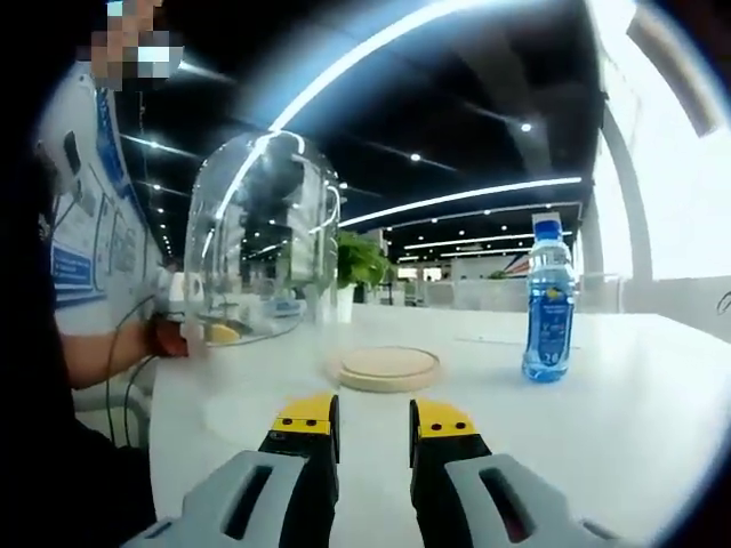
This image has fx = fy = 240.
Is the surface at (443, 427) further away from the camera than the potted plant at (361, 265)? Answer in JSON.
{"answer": false}
